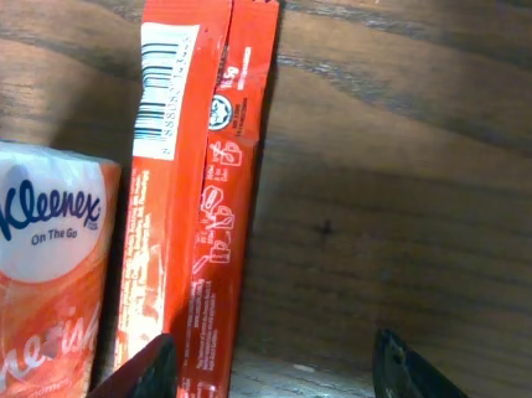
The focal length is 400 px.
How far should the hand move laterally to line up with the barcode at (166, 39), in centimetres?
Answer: left by 2.4
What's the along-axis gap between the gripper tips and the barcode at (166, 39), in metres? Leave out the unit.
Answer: 0.033
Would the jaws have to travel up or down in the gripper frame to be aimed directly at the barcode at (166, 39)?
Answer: up
